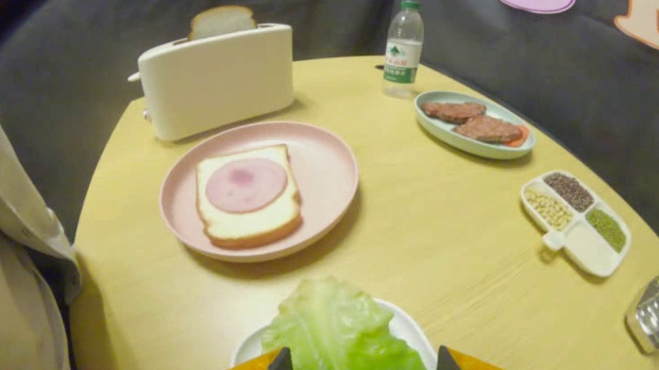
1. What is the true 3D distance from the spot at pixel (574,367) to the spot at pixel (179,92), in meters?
Approx. 0.57 meters
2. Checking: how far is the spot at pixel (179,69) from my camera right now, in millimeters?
Approx. 322 millimeters
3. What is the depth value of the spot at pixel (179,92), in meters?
Approx. 0.35 meters
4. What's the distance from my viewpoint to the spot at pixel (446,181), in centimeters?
Approx. 34 centimeters
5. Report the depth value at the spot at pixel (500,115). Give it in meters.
Approx. 0.46 meters
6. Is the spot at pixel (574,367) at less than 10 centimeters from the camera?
Nope
